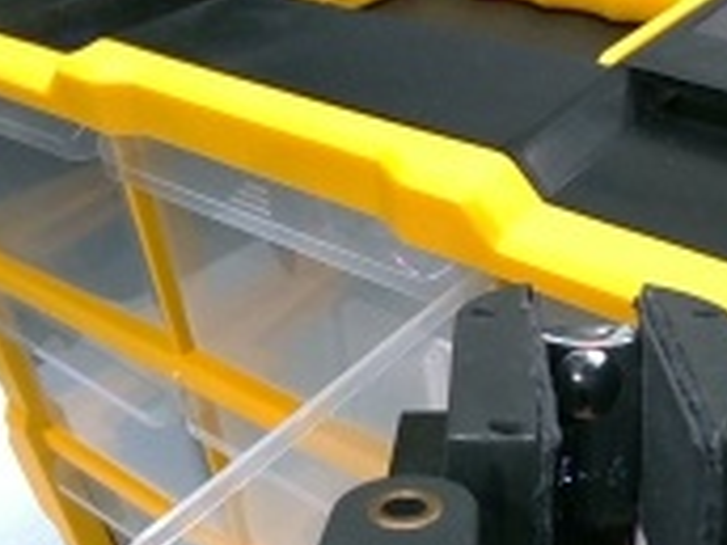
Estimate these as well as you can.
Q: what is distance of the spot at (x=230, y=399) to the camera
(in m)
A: 0.288 meters
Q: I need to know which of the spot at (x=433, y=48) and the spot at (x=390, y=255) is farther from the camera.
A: the spot at (x=433, y=48)
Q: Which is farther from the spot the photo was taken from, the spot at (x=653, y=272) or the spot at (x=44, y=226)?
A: the spot at (x=44, y=226)
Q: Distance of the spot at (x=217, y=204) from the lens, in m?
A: 0.227 meters
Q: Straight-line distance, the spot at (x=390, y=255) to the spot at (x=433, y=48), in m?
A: 0.062 meters
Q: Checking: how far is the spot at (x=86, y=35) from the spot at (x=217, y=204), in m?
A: 0.088 meters
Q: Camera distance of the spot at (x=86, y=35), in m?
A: 0.282 meters
